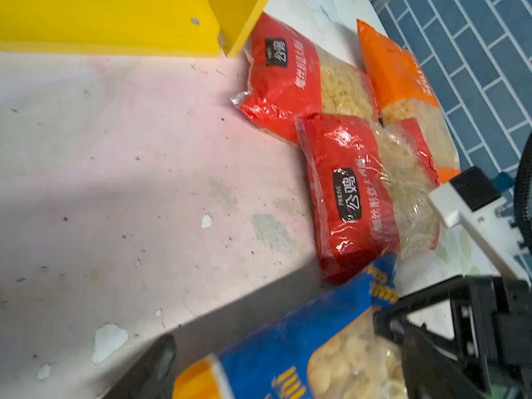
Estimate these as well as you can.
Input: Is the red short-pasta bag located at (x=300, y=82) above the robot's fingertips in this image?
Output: yes
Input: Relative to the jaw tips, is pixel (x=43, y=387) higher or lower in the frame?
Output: lower
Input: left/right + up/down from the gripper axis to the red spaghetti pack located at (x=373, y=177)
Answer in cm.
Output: 9.6cm right, 5.9cm down
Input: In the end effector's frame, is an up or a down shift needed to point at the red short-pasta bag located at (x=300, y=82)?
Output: up
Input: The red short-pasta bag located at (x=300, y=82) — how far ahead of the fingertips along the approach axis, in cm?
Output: 27.6cm
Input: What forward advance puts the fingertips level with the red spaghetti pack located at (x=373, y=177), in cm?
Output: 22.0cm
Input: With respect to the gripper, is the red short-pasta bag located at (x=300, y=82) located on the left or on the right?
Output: right
